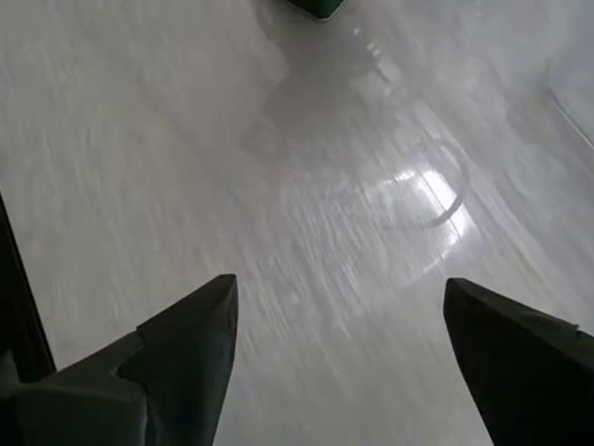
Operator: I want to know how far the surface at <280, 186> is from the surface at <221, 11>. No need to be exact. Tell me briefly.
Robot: Approximately 13 centimetres.
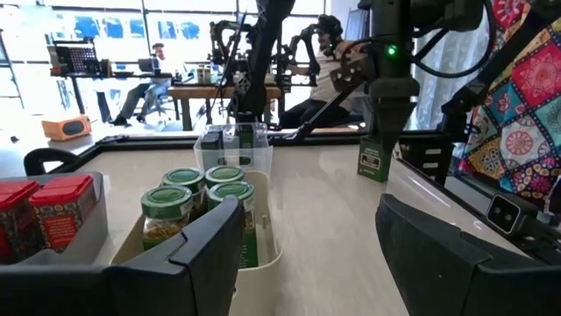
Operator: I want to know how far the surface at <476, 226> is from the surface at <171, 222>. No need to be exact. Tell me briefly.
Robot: Approximately 46 centimetres.
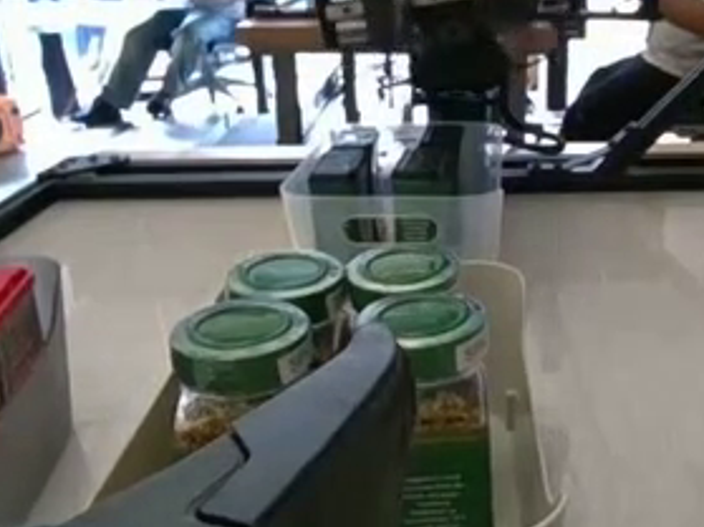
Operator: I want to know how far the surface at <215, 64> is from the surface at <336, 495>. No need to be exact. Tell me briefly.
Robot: Approximately 328 centimetres.
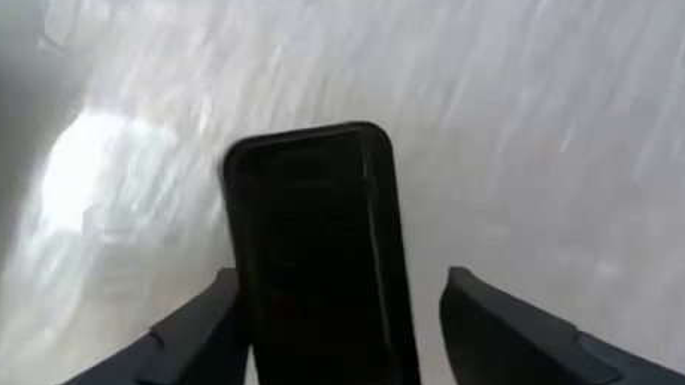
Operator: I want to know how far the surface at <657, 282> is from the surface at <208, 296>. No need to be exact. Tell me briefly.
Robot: Approximately 20 centimetres.
